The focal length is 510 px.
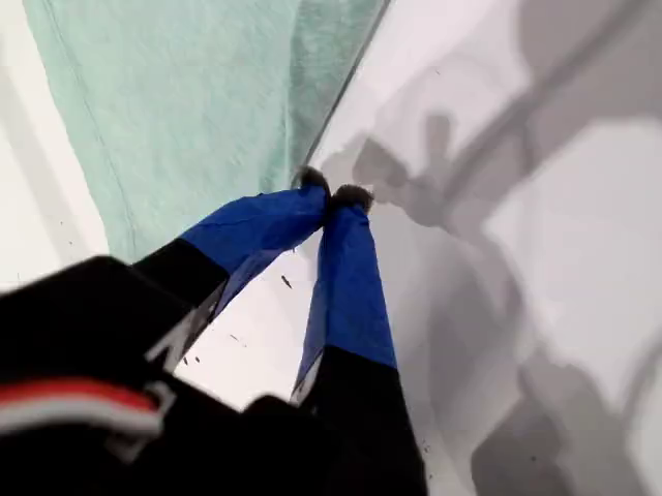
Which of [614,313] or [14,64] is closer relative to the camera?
[614,313]

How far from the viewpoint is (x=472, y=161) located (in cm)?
15.9

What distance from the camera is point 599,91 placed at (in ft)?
0.45

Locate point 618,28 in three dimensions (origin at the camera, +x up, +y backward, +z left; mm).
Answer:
(56, -130, -74)

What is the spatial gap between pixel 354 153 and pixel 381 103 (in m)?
0.02

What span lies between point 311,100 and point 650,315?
12.7 cm

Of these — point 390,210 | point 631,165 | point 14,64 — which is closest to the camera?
point 631,165

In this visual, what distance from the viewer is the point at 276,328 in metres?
0.22

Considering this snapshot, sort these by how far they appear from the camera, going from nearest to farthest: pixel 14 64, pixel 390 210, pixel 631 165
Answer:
pixel 631 165
pixel 390 210
pixel 14 64

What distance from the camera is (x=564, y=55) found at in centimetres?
13.8

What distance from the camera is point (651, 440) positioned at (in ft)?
0.48

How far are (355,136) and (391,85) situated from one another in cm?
2.2

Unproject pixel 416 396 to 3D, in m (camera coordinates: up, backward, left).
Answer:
(-0.055, -0.187, -0.033)

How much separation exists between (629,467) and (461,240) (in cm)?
8.2

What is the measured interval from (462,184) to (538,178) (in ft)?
0.07

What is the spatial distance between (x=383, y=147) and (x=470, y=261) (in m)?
0.05

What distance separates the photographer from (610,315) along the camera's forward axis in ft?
0.48

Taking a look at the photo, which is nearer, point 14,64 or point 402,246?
point 402,246

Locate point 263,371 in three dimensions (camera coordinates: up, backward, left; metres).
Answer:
(-0.056, -0.232, 0.030)

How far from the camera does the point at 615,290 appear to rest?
14.3 centimetres

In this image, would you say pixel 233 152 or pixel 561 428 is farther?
pixel 233 152

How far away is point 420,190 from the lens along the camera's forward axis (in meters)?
0.17

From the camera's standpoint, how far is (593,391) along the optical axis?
15.2cm
